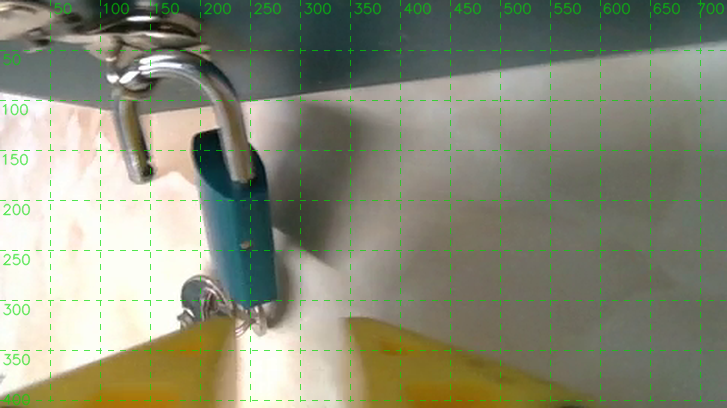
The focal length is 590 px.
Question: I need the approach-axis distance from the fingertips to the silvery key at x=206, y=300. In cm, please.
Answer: 3.5

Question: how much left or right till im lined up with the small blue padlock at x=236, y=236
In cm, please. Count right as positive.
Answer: -0.9

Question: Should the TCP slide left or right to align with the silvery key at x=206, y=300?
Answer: left

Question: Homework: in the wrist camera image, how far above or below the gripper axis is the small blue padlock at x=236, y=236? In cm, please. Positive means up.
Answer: +1.4

